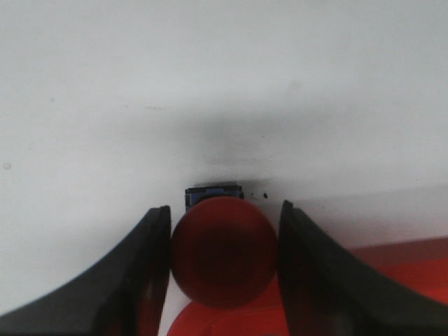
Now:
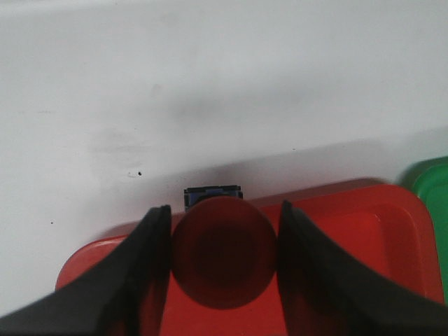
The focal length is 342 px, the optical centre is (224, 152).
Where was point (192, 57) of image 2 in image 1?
[343, 51]
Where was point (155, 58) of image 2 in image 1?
[296, 49]
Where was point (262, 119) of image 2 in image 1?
[430, 135]
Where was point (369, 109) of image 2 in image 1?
out of view
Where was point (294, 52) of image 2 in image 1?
out of view
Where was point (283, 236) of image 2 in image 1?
on the gripper
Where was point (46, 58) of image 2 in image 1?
[166, 42]
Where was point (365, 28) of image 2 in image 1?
out of view
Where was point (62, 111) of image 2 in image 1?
[179, 108]
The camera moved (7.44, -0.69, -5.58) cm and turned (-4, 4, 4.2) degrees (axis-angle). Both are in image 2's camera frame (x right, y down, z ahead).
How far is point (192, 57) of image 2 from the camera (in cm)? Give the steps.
Match in image 1: (343, 51)
Lens distortion: small
With the camera's turn undone = (343, 51) rotated by (4, -4, -4.2) degrees = (311, 19)
Disparity in x = 311 - 192 = 119 px
Pixels from centre = 311 - 224 = 87 px
Depth = (focal length * move right - pixels from centre * move ahead) / disparity = (342 * 7.44 - 87 * (-5.58)) / 119 = (2544.48 - (-485.46)) / 119 = 3029.94 / 119 = 25.5 cm
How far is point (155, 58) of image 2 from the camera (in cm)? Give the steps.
Match in image 1: (296, 49)
Lens distortion: small
With the camera's turn undone = (296, 49) rotated by (4, -4, -4.2) degrees = (264, 19)
Disparity in x = 264 - 155 = 109 px
Pixels from centre = 264 - 224 = 40 px
Depth = (focal length * move right - pixels from centre * move ahead) / disparity = (342 * 7.44 - 40 * (-5.58)) / 109 = (2544.48 - (-223.2)) / 109 = 2767.68 / 109 = 25.4 cm
